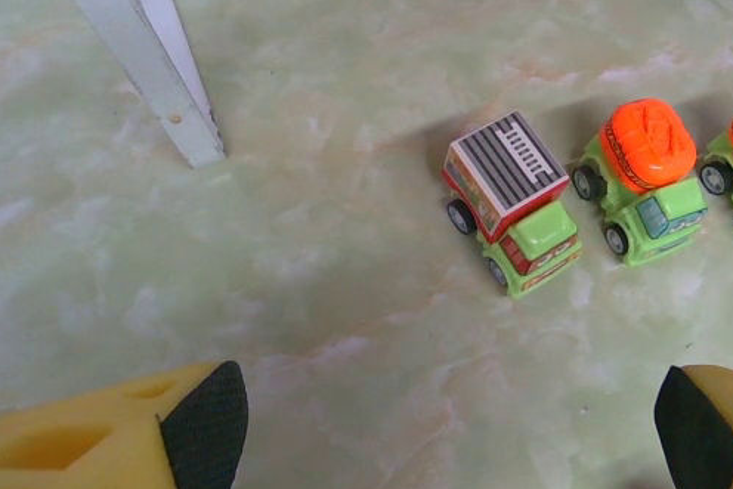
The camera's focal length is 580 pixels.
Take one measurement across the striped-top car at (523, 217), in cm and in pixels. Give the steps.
Actual span ≈ 5.6 cm
Edge pixels: (464, 136), (563, 270)
Apparent span = sqrt((563 - 464)^2 + (270 - 136)^2) = 167 px
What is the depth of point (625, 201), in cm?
19.9
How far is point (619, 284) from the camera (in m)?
0.202
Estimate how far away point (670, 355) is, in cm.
19.4
